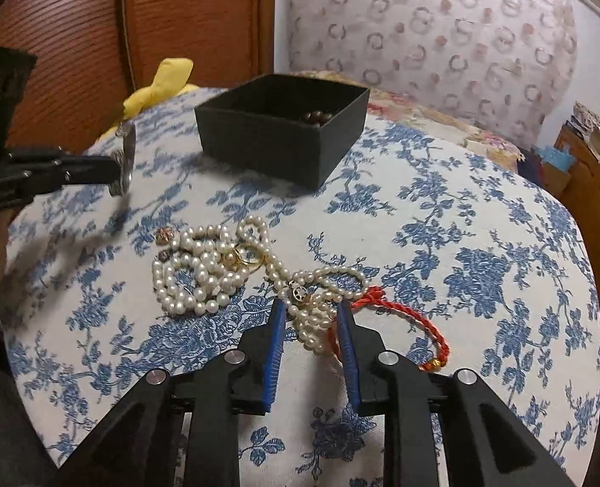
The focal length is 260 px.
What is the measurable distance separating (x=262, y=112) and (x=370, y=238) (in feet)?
0.72

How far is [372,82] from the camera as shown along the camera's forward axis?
1741mm

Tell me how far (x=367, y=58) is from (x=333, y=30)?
0.36 m

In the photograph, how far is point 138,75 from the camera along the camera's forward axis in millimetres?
643

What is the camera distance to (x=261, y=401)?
67 mm

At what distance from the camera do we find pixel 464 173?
235 mm

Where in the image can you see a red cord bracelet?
(418, 322)

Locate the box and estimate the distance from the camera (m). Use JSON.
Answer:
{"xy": [283, 132], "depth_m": 0.180}

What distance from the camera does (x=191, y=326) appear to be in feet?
0.45

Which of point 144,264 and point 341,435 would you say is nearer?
point 341,435

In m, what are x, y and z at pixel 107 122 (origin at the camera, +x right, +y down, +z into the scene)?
(-0.504, -0.312, 0.483)

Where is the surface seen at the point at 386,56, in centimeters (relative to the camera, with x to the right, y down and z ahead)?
(64.4, -142.9, 152.8)

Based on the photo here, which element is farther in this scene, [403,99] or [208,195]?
[403,99]

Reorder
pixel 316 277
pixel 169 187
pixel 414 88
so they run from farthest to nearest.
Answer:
pixel 414 88
pixel 169 187
pixel 316 277

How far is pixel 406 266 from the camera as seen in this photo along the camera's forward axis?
16.1cm

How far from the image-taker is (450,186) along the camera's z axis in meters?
0.22

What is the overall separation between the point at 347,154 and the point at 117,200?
0.23 m

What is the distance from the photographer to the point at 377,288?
15.1 cm

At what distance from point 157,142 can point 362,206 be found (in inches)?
10.42
